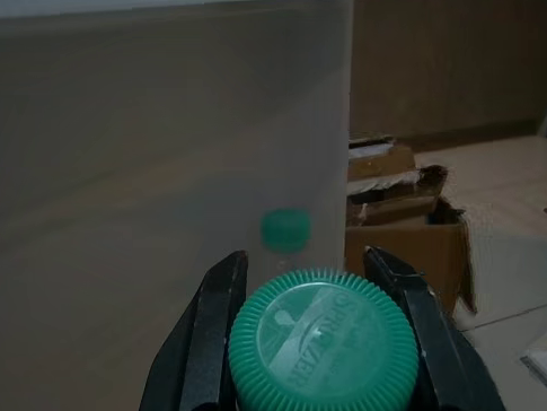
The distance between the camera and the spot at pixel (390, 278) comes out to 3 inches.
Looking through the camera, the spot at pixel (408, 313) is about 3 inches away.
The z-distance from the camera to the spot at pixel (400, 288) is 3 inches.
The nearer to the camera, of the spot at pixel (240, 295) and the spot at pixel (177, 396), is the spot at pixel (177, 396).
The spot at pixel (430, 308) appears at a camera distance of 3 inches.
